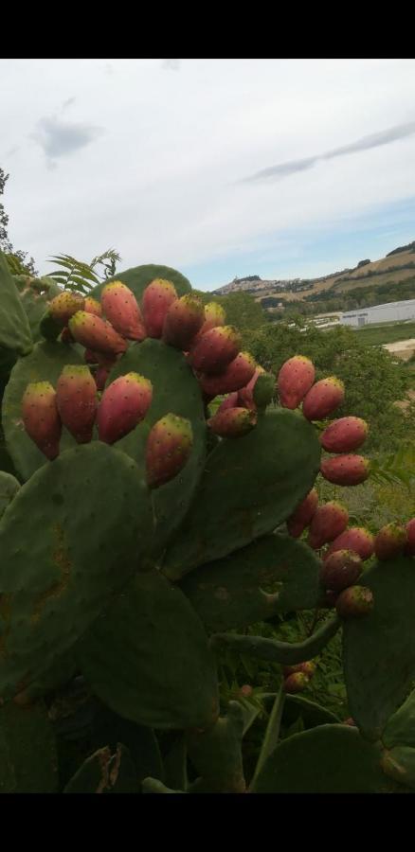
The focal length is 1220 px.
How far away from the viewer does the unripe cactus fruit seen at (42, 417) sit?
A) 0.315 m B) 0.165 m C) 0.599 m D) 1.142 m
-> D)
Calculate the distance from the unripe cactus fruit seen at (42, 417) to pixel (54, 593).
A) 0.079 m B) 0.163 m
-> B)
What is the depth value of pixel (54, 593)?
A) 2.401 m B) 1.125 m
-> B)
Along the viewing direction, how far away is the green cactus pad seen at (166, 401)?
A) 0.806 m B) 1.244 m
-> B)
